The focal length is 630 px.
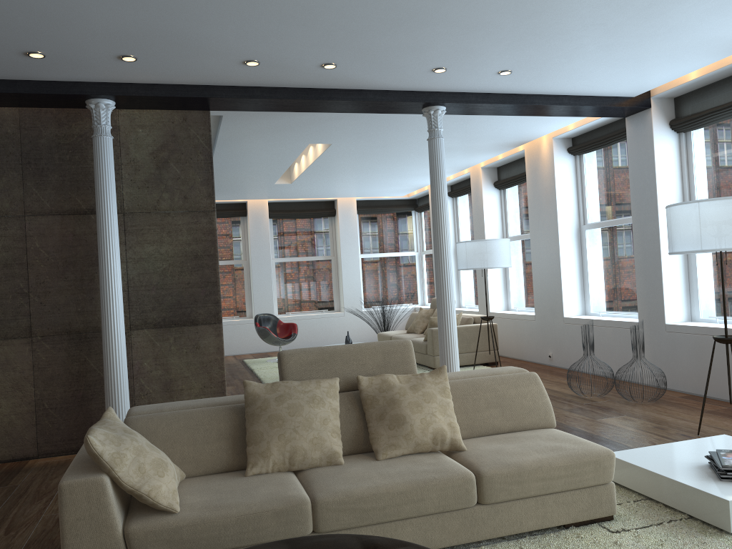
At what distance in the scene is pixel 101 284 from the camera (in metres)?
5.13

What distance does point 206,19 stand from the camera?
13.0 ft

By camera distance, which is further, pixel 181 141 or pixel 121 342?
pixel 181 141

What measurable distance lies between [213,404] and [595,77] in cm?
443

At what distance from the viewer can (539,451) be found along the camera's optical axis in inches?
126

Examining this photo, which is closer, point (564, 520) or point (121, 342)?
point (564, 520)

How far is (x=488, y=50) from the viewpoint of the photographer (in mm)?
4830

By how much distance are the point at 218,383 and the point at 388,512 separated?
313 cm

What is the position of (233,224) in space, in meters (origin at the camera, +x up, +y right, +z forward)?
(1.00, -2.67, 12.74)

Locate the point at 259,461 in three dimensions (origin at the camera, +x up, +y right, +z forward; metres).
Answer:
(-0.91, -0.52, 3.08)

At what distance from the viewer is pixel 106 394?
512 cm

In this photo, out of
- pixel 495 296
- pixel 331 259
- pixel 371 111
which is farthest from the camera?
pixel 331 259

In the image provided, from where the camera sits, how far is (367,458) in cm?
324

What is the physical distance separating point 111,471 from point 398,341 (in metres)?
1.71

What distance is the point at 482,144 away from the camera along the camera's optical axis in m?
8.36

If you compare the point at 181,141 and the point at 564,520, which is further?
the point at 181,141

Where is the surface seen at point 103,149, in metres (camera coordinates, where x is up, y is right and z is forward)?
(1.01, -2.13, 5.14)

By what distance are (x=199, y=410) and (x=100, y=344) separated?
2512 mm

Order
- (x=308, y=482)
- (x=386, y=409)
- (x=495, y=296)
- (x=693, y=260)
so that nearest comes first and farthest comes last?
(x=308, y=482) → (x=386, y=409) → (x=693, y=260) → (x=495, y=296)

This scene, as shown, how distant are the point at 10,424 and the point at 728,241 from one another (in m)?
5.63

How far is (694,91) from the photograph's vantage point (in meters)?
6.31

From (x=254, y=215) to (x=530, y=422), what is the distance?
9612mm

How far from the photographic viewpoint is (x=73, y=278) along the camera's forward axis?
17.5 feet
